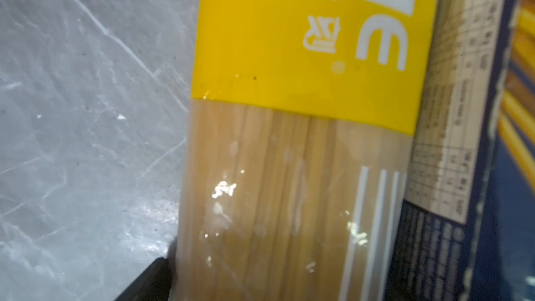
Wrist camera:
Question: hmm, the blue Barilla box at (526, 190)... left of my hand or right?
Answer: Right.

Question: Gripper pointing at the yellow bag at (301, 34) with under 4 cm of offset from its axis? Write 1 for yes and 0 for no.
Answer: 0

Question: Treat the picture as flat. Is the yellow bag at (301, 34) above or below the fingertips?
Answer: Above.

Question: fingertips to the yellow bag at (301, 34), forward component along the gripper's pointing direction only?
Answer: Roughly 6 mm.

